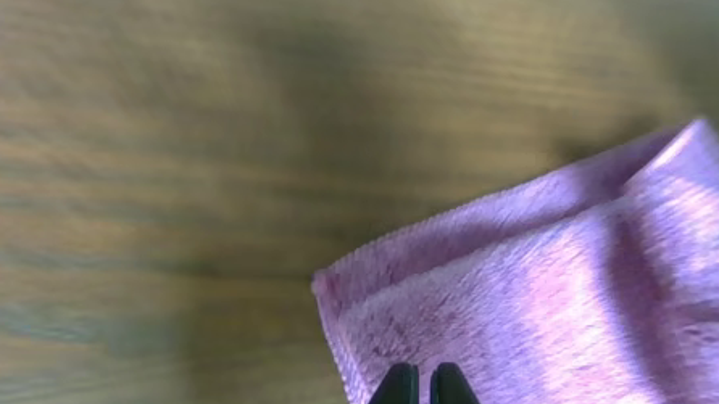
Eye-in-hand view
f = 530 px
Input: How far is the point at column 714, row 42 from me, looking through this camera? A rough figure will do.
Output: 24cm
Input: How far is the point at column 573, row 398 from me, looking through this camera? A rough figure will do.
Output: 17cm
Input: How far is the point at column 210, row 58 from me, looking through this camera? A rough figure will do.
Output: 18cm
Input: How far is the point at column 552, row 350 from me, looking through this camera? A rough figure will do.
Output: 17cm
